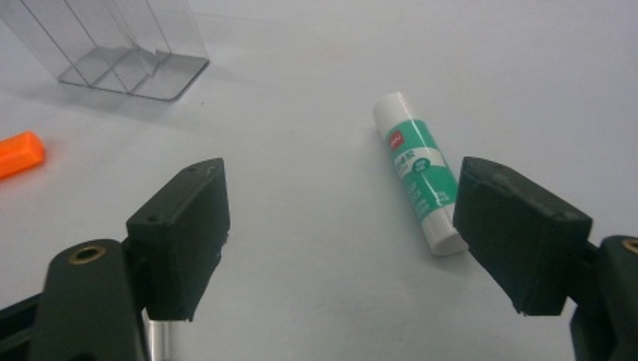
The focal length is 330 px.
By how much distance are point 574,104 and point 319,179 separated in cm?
17.7

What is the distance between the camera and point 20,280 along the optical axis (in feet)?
0.562

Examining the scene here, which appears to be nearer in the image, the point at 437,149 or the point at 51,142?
the point at 437,149

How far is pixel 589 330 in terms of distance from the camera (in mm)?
66

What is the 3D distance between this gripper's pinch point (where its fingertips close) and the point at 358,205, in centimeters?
7.3

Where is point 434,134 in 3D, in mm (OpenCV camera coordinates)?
(74, -29, 210)

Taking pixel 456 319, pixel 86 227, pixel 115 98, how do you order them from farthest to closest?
pixel 115 98 > pixel 86 227 > pixel 456 319

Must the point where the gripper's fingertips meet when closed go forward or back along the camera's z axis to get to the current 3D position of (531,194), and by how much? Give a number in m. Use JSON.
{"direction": "back", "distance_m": 0.036}

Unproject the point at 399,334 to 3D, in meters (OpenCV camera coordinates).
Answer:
(0.035, 0.067, 0.142)

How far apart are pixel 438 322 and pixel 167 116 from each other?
22.2 centimetres

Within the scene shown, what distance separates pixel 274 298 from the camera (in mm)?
156

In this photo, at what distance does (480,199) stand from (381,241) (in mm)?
85

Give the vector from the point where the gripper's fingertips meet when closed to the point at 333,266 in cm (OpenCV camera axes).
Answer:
(-0.2, 3.7, 5.0)

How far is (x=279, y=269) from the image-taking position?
16.4cm

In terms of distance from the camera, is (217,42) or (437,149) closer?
(437,149)

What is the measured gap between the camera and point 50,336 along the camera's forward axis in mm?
47

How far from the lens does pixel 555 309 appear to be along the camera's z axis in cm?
7.5

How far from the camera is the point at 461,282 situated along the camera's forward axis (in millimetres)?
153

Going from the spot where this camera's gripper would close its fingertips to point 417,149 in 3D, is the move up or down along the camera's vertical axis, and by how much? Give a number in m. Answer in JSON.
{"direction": "up", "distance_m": 0.023}

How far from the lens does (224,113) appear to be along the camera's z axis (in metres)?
0.240

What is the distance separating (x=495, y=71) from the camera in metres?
0.242

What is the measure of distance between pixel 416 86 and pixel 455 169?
7.9 cm

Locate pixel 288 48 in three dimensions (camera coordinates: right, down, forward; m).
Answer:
(-0.026, -0.115, 0.285)

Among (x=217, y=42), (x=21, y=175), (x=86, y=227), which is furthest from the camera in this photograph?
(x=217, y=42)

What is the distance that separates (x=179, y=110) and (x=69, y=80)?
114 mm

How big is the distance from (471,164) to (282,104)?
171 mm

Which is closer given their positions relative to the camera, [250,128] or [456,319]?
[456,319]
